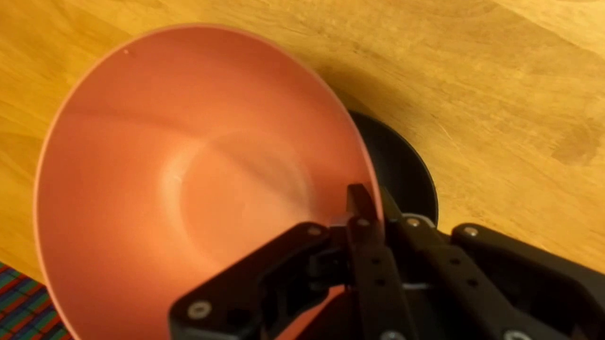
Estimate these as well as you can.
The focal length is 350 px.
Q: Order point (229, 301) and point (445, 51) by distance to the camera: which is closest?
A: In the comparison between point (229, 301) and point (445, 51), the closer to the camera is point (229, 301).
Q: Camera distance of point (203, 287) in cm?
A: Point (203, 287) is at a depth of 9.2 cm.
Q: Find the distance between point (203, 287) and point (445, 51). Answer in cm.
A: Measured in 3D, the distance from point (203, 287) to point (445, 51) is 26.9 cm.
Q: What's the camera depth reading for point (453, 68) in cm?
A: From the viewpoint of this photo, point (453, 68) is 28.5 cm away.
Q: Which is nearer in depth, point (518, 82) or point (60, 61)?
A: Of point (518, 82) and point (60, 61), the camera is closer to point (518, 82).
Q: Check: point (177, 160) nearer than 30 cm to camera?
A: yes
